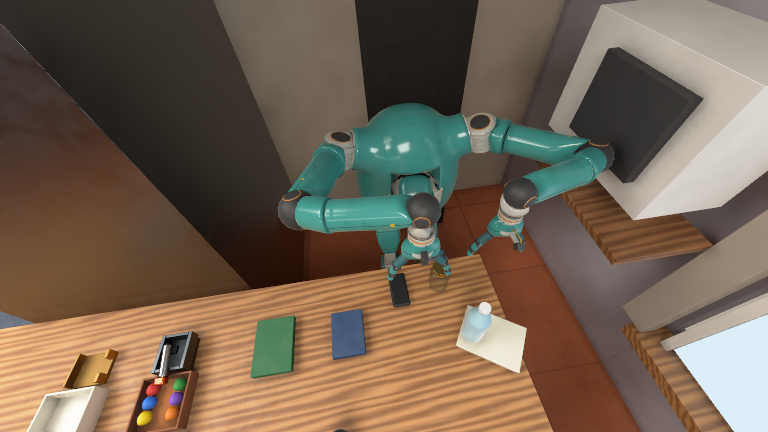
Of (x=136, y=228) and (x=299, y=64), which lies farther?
(x=299, y=64)

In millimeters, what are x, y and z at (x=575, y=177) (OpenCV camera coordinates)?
(449, -90, 678)

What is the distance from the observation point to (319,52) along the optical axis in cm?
146.0

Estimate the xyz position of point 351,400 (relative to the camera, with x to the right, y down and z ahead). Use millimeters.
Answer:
(-99, 560, 878)

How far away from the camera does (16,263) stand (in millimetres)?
854

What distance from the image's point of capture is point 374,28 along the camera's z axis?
3.736ft

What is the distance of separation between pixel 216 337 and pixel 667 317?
1604mm

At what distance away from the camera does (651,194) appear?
73.8cm

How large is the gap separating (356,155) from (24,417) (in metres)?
1.31

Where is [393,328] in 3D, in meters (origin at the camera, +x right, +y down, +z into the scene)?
(0.033, 0.391, 1.006)

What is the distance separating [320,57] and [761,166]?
5.288 feet

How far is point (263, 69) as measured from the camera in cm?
148.4

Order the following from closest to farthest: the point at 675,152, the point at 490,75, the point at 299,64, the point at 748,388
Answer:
the point at 675,152 → the point at 748,388 → the point at 299,64 → the point at 490,75

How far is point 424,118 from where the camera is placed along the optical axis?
0.90 metres

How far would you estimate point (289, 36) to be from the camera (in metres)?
1.39

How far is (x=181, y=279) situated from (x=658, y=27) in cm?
157.5

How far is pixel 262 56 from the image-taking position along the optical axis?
4.715 feet

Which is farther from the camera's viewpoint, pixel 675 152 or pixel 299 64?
pixel 299 64

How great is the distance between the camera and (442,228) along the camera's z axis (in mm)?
2171

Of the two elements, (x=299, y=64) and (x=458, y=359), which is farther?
(x=299, y=64)

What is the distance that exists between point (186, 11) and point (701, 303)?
195.3 cm

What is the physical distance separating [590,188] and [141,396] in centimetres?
161.9

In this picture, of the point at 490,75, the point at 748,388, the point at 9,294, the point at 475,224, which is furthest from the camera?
the point at 475,224
